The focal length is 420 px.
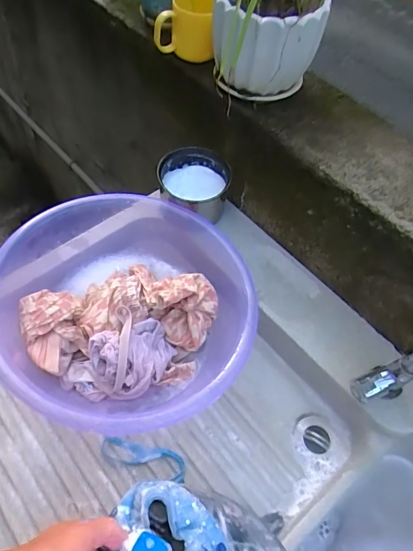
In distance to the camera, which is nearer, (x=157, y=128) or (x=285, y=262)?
(x=285, y=262)

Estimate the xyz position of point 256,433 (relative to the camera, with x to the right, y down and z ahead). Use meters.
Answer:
(0.063, 0.204, 0.546)

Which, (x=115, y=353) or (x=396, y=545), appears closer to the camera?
(x=115, y=353)

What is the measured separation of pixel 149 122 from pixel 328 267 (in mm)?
421

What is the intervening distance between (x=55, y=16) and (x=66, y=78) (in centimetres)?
17.2

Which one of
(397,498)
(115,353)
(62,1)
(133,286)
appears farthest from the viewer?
(62,1)

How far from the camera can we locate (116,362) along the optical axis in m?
0.481

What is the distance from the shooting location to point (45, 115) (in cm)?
116.8

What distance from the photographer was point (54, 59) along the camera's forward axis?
3.015ft

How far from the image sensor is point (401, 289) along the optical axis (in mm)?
515

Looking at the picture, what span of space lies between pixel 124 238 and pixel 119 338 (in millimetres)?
197

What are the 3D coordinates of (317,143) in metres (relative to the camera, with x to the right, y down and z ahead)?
(0.138, -0.165, 0.535)

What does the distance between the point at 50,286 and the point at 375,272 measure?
43.2 cm

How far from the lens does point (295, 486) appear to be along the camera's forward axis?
1.695ft

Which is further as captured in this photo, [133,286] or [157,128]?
[157,128]

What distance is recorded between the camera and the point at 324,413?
0.580m

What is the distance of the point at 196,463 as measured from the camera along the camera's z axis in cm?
51.1

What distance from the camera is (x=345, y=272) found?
573mm

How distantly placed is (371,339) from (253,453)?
0.212 meters

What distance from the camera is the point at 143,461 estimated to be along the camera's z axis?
49.4 centimetres

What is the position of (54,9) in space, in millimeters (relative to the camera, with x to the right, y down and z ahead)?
(-287, -501, 770)

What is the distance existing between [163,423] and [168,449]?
10.9 centimetres

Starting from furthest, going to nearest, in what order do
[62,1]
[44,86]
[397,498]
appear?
[44,86] > [62,1] > [397,498]
